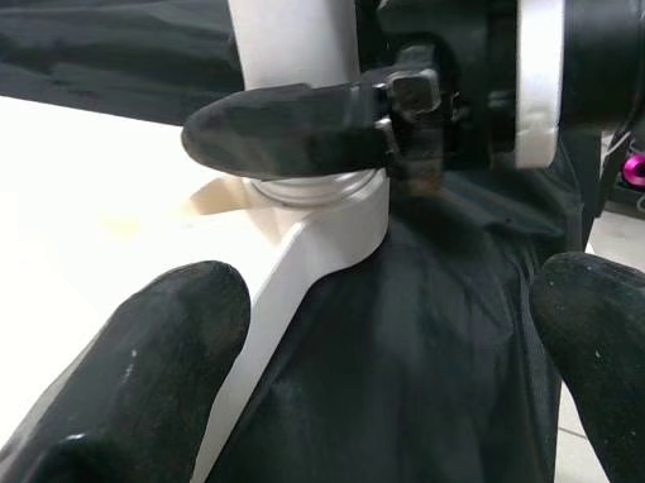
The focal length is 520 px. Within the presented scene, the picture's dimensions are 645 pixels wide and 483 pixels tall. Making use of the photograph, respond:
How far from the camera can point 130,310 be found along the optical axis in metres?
0.073

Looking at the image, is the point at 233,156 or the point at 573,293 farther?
the point at 233,156

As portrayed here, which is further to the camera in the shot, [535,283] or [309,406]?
[309,406]

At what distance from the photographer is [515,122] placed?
12.1 centimetres

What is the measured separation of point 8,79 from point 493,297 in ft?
0.936

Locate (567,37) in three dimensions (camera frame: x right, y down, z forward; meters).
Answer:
(0.056, -0.047, 0.116)

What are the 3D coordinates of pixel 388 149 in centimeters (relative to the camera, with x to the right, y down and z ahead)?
(1.6, -2.3, 12.7)

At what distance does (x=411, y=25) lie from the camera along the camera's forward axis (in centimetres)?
12.6

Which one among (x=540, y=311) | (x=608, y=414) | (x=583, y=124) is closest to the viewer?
(x=608, y=414)

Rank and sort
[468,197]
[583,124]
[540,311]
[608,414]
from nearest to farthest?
1. [608,414]
2. [540,311]
3. [583,124]
4. [468,197]

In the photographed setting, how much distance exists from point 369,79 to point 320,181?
3.9cm

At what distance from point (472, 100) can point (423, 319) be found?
7.4 cm

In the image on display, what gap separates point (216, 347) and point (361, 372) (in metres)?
0.080

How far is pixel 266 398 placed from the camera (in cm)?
14.8

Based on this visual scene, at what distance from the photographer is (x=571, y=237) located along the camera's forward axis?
0.184 m

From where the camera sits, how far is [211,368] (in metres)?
0.081

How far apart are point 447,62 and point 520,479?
109mm

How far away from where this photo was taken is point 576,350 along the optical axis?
8.4cm

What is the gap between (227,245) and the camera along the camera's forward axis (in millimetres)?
164

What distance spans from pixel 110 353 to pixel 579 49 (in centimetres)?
11.6

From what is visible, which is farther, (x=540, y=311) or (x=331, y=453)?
(x=331, y=453)

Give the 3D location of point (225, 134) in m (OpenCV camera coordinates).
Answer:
(-0.027, -0.030, 0.144)

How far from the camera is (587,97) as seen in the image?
0.398ft
